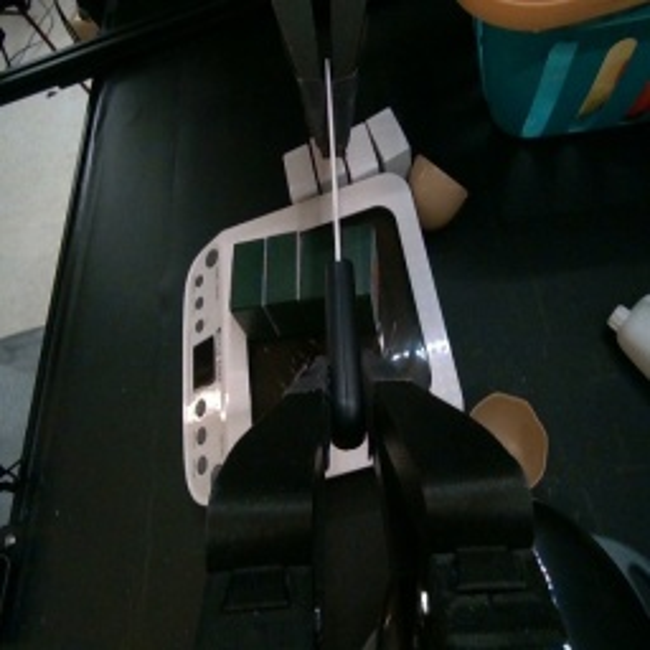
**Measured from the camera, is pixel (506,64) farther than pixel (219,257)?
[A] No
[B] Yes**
A

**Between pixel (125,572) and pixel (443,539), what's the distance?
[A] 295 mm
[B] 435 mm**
A

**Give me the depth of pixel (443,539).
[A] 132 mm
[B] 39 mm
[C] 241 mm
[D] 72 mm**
D

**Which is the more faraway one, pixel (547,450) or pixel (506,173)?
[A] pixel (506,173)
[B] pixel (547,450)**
A

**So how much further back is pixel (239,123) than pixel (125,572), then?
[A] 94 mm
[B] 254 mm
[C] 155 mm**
C

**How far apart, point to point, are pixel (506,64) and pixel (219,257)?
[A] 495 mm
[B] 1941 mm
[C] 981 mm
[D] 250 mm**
D

